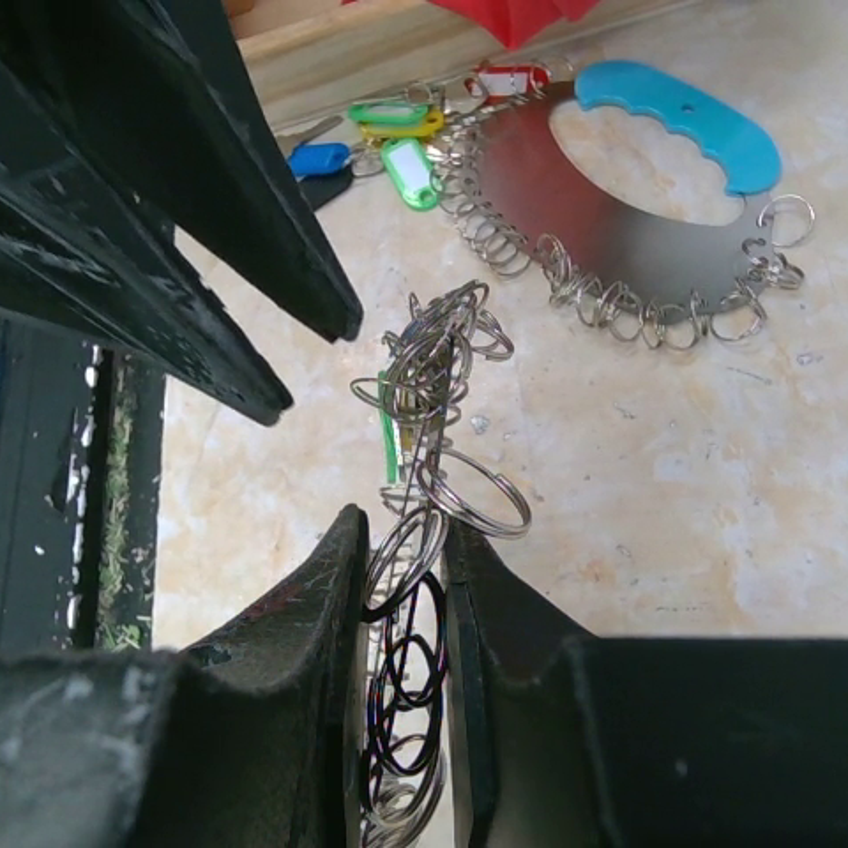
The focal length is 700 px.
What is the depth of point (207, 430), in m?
0.35
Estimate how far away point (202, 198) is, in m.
0.12
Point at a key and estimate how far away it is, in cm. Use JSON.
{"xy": [304, 136], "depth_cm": 39.3}
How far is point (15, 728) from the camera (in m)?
0.03
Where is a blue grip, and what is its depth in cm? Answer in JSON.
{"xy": [635, 87], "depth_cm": 35.3}
